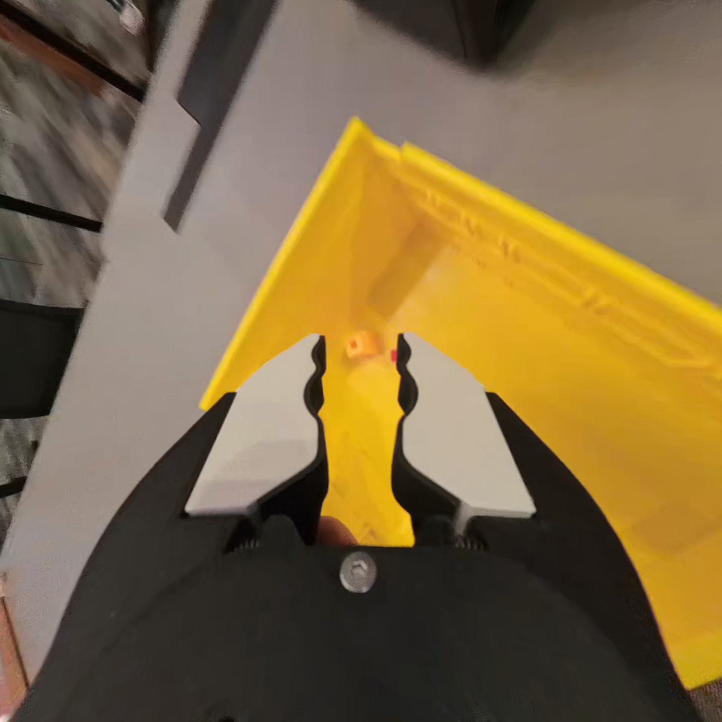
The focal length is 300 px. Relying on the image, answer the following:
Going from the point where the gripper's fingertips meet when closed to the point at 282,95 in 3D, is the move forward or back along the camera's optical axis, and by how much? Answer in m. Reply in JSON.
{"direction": "forward", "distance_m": 0.165}

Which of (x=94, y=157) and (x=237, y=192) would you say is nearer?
(x=237, y=192)

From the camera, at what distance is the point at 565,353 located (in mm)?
199

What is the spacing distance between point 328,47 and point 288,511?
386 mm

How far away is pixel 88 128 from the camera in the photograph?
1.98 m

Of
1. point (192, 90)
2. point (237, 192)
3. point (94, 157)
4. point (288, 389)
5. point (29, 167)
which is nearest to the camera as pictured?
point (288, 389)

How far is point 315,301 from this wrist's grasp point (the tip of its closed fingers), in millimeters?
96

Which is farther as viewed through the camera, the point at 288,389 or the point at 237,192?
the point at 237,192

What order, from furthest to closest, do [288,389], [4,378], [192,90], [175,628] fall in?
1. [4,378]
2. [192,90]
3. [288,389]
4. [175,628]

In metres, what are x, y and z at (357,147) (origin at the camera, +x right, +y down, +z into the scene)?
(-0.002, -0.114, 0.162)

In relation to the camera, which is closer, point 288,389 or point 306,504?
point 306,504

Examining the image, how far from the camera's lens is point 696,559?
0.17 meters

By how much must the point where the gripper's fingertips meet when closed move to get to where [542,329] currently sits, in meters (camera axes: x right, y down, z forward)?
(0.122, -0.011, 0.062)

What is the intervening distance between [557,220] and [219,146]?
373mm

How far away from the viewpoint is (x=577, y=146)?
19.3 centimetres

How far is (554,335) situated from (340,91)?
28.1 centimetres

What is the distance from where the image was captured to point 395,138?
0.25 metres

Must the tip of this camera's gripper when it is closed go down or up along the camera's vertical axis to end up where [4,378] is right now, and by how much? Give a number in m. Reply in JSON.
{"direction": "down", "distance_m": 0.059}

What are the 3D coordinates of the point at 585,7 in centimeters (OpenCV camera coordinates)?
(13.9, -22.0, 18.8)

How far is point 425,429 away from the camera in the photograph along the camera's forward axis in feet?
0.26

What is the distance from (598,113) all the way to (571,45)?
49 millimetres

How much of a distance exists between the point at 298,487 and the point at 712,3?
312 millimetres

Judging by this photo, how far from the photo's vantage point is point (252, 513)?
0.06 metres

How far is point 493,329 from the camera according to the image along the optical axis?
8.61 inches

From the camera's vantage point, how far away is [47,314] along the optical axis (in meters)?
0.76

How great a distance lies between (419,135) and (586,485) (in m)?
0.28

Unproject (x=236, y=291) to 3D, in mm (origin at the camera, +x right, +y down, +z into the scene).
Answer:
(-146, -82, 357)
